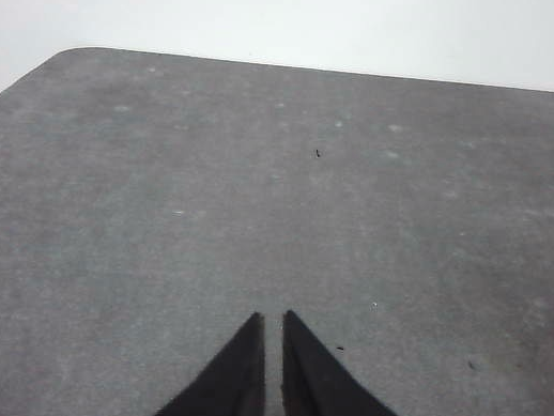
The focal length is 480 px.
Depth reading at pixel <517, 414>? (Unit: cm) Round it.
Its depth is about 25 centimetres.
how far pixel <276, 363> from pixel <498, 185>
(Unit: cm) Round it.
About 31 centimetres, straight-line.
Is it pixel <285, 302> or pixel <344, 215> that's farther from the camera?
That would be pixel <344, 215>.
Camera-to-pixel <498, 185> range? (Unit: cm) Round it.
It's 47 centimetres away.
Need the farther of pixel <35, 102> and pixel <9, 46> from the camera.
Probably pixel <9, 46>.
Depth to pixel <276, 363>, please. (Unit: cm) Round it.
Depth: 27 centimetres.
